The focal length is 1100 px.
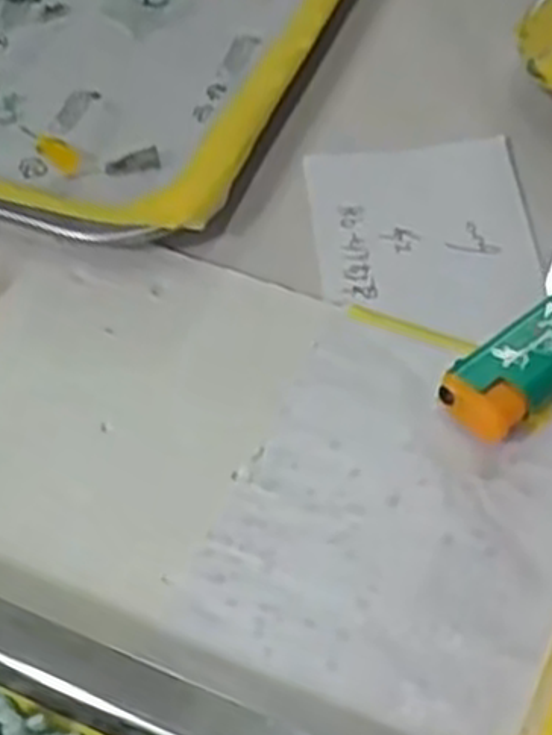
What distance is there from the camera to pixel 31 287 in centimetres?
33.3

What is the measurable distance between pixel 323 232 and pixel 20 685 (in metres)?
0.173

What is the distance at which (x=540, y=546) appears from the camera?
0.272m

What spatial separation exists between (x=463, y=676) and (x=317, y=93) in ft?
0.731

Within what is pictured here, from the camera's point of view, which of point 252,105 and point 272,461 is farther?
point 252,105

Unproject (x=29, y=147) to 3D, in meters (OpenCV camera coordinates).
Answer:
(-0.080, -0.070, 0.372)

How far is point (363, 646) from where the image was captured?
0.833 feet

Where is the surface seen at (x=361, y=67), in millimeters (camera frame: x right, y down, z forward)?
(29, -102, 406)

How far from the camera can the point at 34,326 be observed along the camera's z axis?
324 millimetres

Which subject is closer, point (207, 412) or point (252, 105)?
point (207, 412)

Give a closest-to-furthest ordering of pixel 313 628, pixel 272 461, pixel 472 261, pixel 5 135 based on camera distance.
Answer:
pixel 313 628 → pixel 272 461 → pixel 472 261 → pixel 5 135

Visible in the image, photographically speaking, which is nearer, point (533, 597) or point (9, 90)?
point (533, 597)

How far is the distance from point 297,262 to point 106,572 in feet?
0.383

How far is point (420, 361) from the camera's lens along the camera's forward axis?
1.021 ft

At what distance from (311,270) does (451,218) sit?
1.87 inches

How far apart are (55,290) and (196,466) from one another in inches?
3.04

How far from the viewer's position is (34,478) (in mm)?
289

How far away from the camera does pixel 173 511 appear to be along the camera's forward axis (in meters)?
0.282

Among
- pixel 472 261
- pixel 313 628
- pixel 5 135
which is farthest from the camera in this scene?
pixel 5 135

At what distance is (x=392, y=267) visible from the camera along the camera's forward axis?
0.339 meters

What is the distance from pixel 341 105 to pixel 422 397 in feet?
0.456

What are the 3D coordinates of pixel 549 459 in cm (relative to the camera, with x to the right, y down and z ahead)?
(7.1, 2.4, 28.8)

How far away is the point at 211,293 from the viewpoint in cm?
33.2
